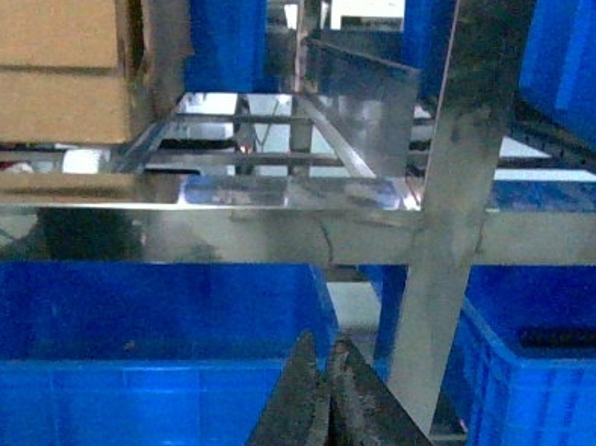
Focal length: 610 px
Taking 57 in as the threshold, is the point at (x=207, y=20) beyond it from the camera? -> no
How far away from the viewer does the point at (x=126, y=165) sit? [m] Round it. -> Looks like 0.43 m.
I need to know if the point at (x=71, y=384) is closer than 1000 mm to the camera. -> yes
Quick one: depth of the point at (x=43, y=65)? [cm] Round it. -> It's 36 cm away.
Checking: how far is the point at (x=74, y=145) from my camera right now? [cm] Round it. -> It's roughly 39 cm from the lens.
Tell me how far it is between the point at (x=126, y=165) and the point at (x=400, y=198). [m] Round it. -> ~0.20 m
